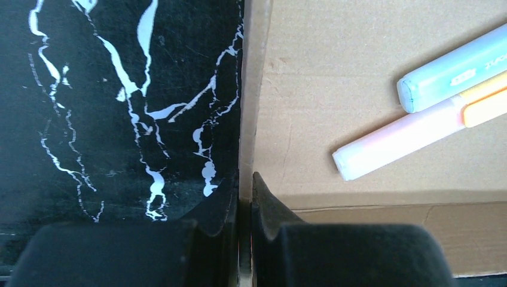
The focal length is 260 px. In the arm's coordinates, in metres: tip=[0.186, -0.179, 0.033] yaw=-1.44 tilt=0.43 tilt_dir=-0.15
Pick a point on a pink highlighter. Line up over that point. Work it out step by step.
Pink highlighter: at (469, 109)
Where the gripper would land: (241, 162)
Error right in the picture ≈ 0.127 m
Error up in the picture ≈ 0.038 m
Picture right, in the arm's axes = (cos(yaw), sin(yaw)) = (cos(-1.44), sin(-1.44)) = (0.130, -0.991)
Picture up, in the arm's axes = (-sin(yaw), cos(yaw)) = (0.991, 0.130)
Move = error right * picture right + error up * picture up = 0.127 * (0.130, -0.991) + 0.038 * (0.991, 0.130) = (0.054, -0.121) m
Target = tip + move = (0.186, -0.179) + (0.054, -0.121) = (0.240, -0.300) m
Length of the move = sqrt(0.054^2 + (-0.121)^2) = 0.133 m
Lined up before moving (within 0.02 m)? 0.133 >= 0.02, so no
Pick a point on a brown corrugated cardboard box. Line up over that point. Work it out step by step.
Brown corrugated cardboard box: at (344, 46)
Where the gripper would land: (241, 162)
Error right in the picture ≈ 0.053 m
Error up in the picture ≈ 0.070 m
Picture right, in the arm's axes = (cos(yaw), sin(yaw)) = (cos(-1.44), sin(-1.44)) = (0.130, -0.991)
Picture up, in the arm's axes = (-sin(yaw), cos(yaw)) = (0.991, 0.130)
Move = error right * picture right + error up * picture up = 0.053 * (0.130, -0.991) + 0.070 * (0.991, 0.130) = (0.076, -0.043) m
Target = tip + move = (0.186, -0.179) + (0.076, -0.043) = (0.262, -0.222) m
Length of the move = sqrt(0.076^2 + (-0.043)^2) = 0.087 m
Lined up before moving (within 0.02 m)? 0.087 >= 0.02, so no
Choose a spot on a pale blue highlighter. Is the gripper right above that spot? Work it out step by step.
Pale blue highlighter: at (474, 63)
Where the gripper would land: (241, 162)
Error right in the picture ≈ 0.118 m
Error up in the picture ≈ 0.062 m
Picture right, in the arm's axes = (cos(yaw), sin(yaw)) = (cos(-1.44), sin(-1.44)) = (0.130, -0.991)
Picture up, in the arm's axes = (-sin(yaw), cos(yaw)) = (0.991, 0.130)
Move = error right * picture right + error up * picture up = 0.118 * (0.130, -0.991) + 0.062 * (0.991, 0.130) = (0.077, -0.109) m
Target = tip + move = (0.186, -0.179) + (0.077, -0.109) = (0.263, -0.288) m
Length of the move = sqrt(0.077^2 + (-0.109)^2) = 0.133 m
Lined up (within 0.02 m)? 0.133 >= 0.02, so no
